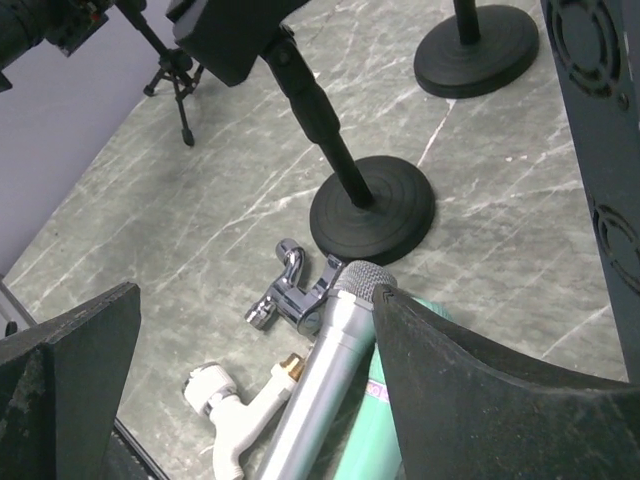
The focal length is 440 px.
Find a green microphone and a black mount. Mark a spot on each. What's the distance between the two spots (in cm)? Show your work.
Green microphone: at (370, 460), depth ~ 26.0 cm
Black mount: at (476, 52), depth ~ 39.7 cm
Gap across the image ~ 33.1 cm
Depth gap = 39.7 - 26.0 = 13.7 cm
Straight-line distance = sqrt(gap across the image**2 + depth gap**2) = sqrt(33.1**2 + 13.7**2) = 35.8 cm
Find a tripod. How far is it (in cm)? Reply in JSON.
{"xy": [170, 65], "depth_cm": 61.8}
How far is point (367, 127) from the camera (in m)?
0.440
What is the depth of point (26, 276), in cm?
61.6
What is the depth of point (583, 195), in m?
0.307
